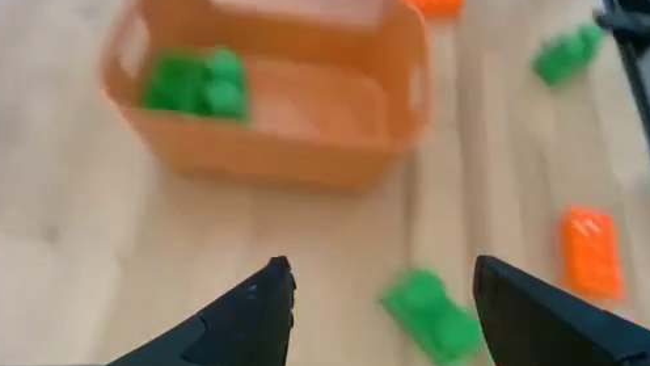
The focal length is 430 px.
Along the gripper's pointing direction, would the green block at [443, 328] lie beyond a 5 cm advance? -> Yes
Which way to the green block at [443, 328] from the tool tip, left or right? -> Right
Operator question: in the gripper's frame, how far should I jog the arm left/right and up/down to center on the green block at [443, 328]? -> Right: 4.8 cm; down: 10.0 cm
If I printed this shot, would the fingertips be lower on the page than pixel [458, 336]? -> No
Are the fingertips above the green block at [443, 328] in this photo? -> Yes
